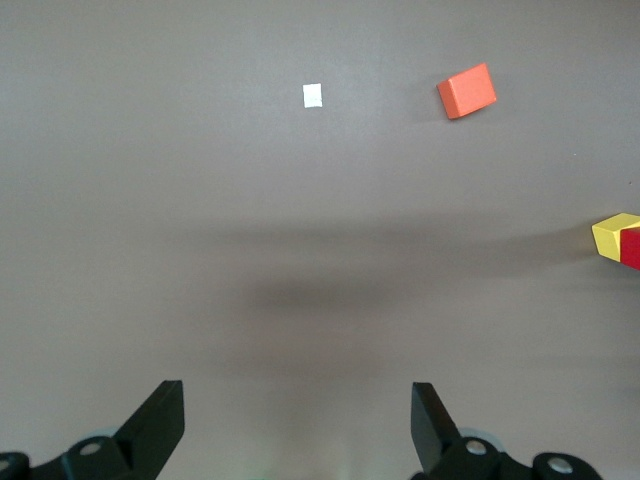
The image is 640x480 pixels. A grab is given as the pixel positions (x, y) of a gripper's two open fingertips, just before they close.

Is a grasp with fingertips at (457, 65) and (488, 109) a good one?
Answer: Yes

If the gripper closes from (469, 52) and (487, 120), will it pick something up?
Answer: Yes

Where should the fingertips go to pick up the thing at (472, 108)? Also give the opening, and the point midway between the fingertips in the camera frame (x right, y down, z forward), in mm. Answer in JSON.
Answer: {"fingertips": [[445, 65], [471, 124]], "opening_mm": 83, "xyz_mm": [177, -195, 505]}

